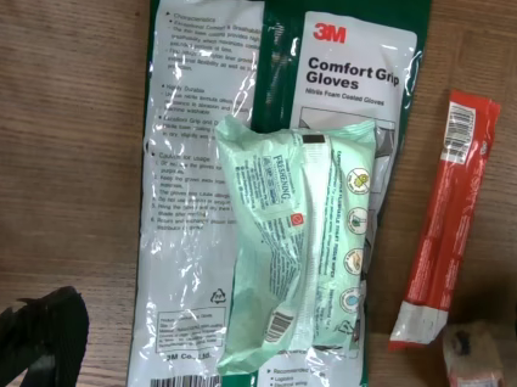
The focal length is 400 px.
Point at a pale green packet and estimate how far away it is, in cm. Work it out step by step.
Pixel: (298, 172)
Edges: (296, 130), (297, 349)
Span in the image = √((297 - 296)² + (349 - 130)²) = 219 px
Real span ≈ 10.8 cm
Distance from the camera = focal length · real span / span in the image = 400 · 10.8 / 219 = 19.7 cm
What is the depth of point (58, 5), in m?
0.19
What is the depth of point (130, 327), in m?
0.20
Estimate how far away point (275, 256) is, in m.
0.18
